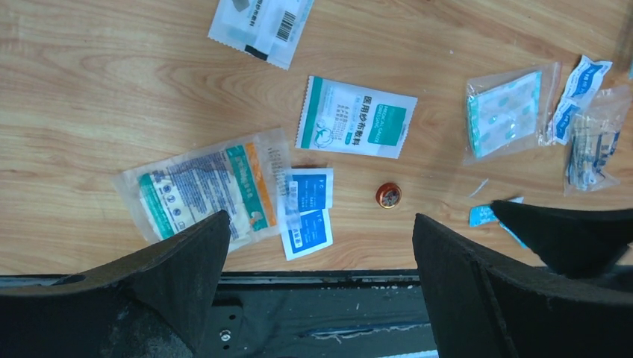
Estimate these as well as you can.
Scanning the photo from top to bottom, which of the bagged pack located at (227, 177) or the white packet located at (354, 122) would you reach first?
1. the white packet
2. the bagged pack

1.

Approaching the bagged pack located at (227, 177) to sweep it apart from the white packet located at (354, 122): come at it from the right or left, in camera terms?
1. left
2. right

2.

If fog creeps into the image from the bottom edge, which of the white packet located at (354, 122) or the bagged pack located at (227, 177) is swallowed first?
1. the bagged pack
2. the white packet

1.

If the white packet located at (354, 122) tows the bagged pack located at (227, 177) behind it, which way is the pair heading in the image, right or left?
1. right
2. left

1.

